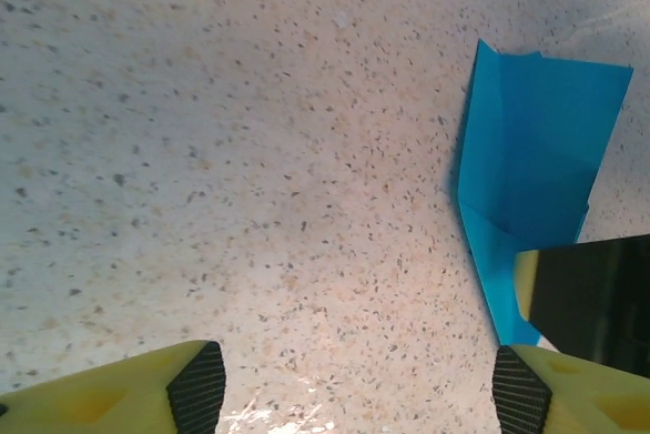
The distance separating the bright blue pointed paper plane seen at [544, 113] from the fingertips is 20.8 cm.
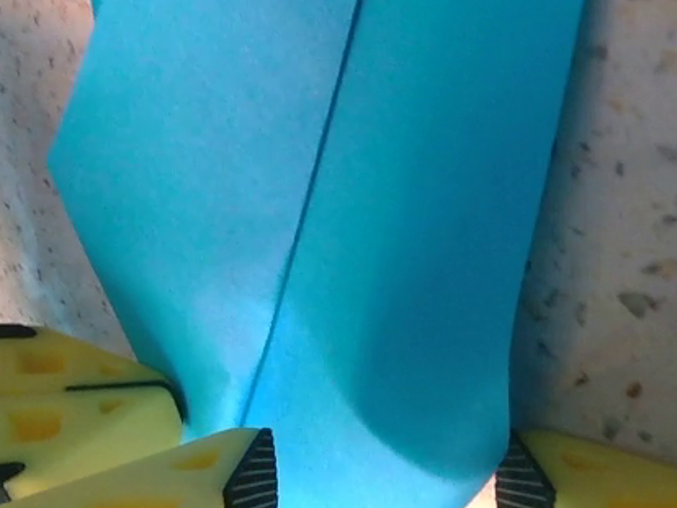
The distance separating the bright blue pointed paper plane from the fingertips is 4.7 cm.
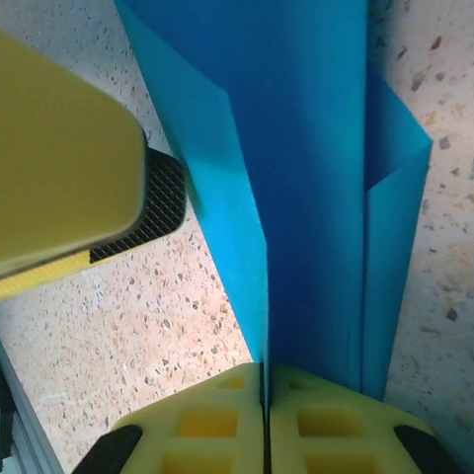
The distance separating the bright blue pointed paper plane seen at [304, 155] from the fingertips is 5.4 cm.
